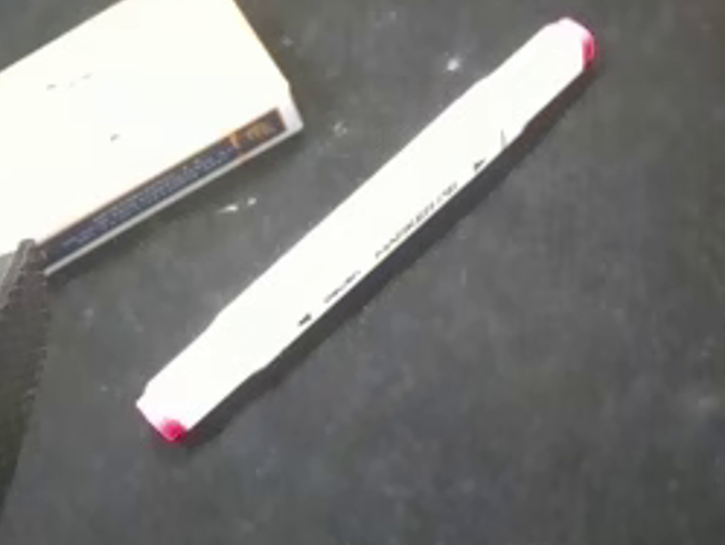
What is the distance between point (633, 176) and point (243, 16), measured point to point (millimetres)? 129 millimetres
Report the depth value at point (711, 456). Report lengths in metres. 0.208 metres
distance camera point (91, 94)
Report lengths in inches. 10.6 inches
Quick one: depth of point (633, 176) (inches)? 9.6 inches
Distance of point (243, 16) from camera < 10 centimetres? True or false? false
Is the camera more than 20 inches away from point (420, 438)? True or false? false
